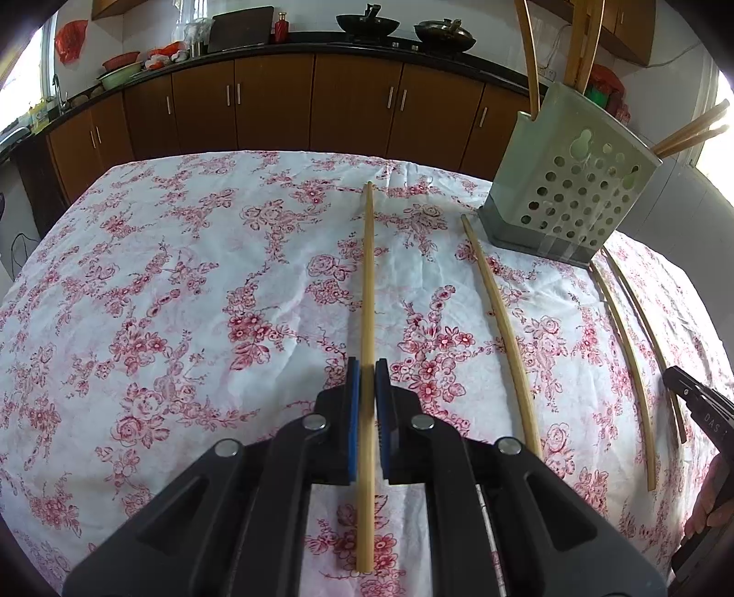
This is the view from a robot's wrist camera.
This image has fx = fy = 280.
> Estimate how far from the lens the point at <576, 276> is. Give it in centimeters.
Maybe 20.9cm.
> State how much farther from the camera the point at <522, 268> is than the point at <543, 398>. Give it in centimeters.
Approximately 7.1cm.
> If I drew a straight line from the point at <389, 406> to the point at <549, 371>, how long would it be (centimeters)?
Straight line: 12.1cm.
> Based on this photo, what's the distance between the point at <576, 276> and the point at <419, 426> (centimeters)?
Somewhere around 23.6cm.
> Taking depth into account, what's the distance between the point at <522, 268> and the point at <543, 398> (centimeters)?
roughly 11.0cm
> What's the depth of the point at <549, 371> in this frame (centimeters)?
I'd say 14.2cm.
